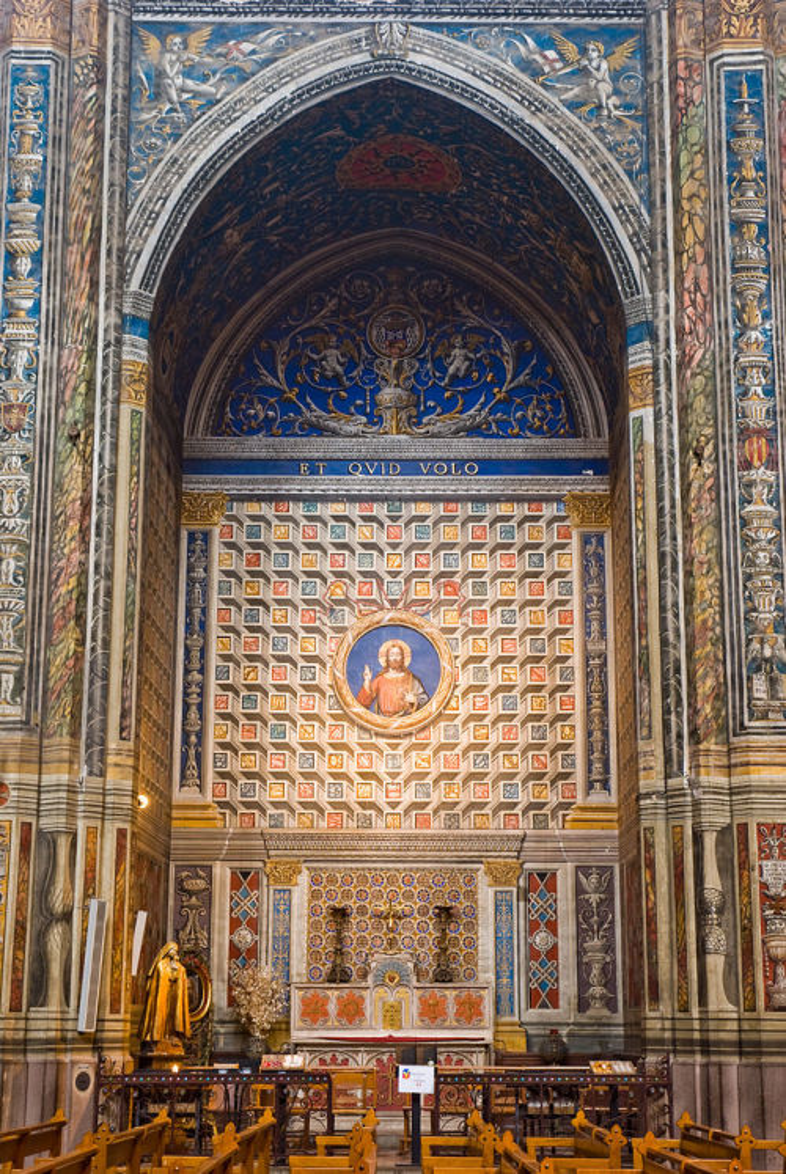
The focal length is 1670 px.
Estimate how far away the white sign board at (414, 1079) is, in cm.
1628.1
